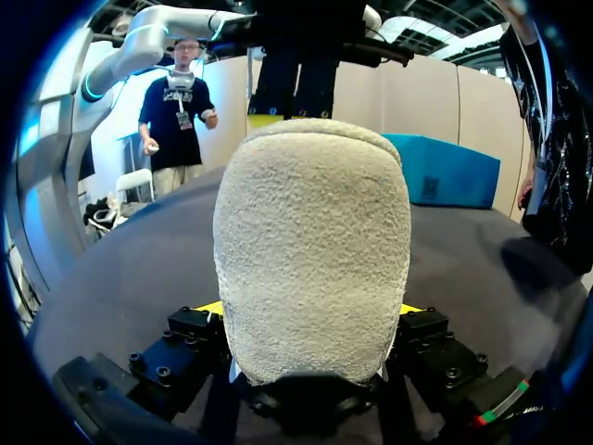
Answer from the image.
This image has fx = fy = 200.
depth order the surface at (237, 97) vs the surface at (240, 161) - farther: surface at (237, 97)
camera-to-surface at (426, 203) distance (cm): 35.8
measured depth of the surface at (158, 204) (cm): 38.2
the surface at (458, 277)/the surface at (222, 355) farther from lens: surface at (458, 277)
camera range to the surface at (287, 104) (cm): 10.2
